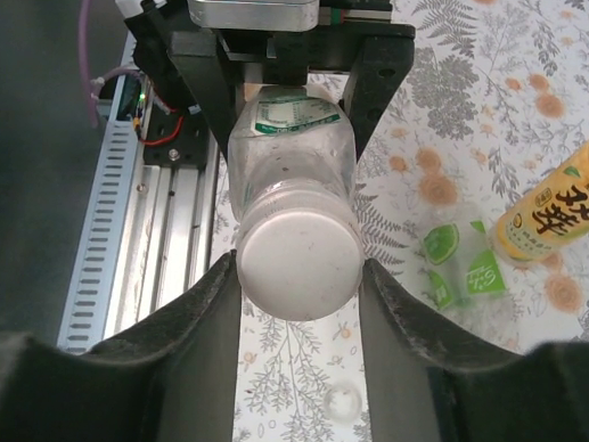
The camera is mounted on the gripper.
### Need depth of the point at x=1, y=120 from the camera. Give it in meters.
0.521

### Depth to the white cap located at x=296, y=256, please. Give it in meters.
0.135

### 0.9 metres: is the point at x=79, y=179 farther than that from the camera? Reply YES or NO.
NO

### From this vantage point, how far off is the point at x=329, y=112 in meters?
0.217

